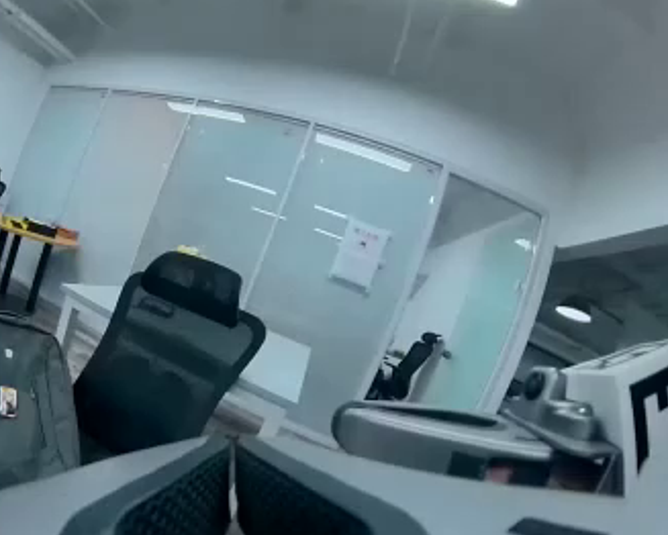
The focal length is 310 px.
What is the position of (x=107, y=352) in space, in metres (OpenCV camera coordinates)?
(-0.673, 0.264, 0.741)

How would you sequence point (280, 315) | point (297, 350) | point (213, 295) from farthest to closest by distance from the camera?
point (280, 315), point (297, 350), point (213, 295)

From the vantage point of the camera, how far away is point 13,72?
1.846 metres

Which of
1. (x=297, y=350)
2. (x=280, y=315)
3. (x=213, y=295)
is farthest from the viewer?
(x=280, y=315)

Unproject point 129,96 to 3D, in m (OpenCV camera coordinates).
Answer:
(-1.870, -1.753, 2.356)

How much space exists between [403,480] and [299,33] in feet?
10.239

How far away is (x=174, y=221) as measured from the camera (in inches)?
89.42

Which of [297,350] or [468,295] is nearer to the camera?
[297,350]

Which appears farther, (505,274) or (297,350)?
(505,274)

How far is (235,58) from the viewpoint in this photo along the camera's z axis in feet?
7.788

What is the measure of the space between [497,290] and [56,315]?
12.273 feet

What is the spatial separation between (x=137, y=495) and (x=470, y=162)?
2.700m

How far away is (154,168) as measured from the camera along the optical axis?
90.69 inches

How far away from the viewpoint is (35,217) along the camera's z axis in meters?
2.192

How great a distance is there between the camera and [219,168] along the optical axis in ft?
7.624

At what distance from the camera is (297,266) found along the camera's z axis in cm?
228.8

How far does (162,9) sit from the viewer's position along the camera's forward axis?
2.412m

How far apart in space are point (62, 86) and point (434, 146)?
12.934 ft

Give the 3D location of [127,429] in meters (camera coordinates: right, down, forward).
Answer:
(-0.566, 0.483, 0.682)

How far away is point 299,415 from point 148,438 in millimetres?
1646

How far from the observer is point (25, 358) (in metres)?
0.447

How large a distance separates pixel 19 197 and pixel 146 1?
103.47 inches
